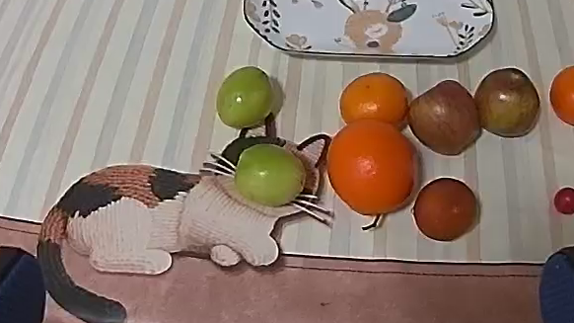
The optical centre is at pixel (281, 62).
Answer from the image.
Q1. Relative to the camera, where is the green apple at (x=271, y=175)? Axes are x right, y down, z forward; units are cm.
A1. (-1.5, 9.0, 52.6)

